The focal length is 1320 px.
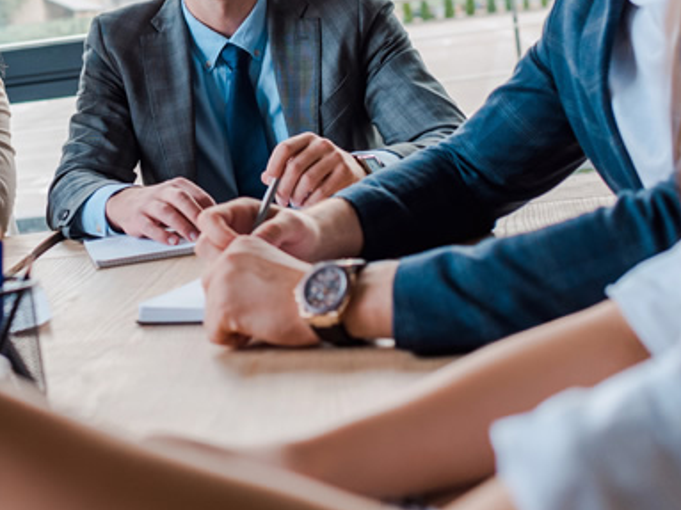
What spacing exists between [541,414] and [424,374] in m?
0.56

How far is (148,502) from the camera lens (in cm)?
52

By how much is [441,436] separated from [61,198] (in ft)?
4.98

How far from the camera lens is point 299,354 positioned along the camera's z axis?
1.21 m

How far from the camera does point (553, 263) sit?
1.19m

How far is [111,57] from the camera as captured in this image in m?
2.64

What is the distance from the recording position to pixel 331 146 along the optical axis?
6.40ft

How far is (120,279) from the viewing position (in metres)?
1.71

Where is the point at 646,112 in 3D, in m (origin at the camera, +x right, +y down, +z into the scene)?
(0.37, -0.18, 1.71)

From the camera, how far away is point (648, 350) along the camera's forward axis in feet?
2.88

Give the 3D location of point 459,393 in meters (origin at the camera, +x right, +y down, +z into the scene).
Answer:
(0.07, 0.09, 0.86)

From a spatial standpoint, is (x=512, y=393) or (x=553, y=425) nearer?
(x=553, y=425)

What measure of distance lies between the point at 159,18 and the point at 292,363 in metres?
1.66

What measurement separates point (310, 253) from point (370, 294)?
1.22 feet

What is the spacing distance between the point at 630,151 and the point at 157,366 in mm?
805

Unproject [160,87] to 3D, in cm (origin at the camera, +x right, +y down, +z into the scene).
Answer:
(-36, -33, 261)

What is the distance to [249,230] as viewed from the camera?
164 cm

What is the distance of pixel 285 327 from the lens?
1.22 metres

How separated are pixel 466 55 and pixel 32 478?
10.8 feet
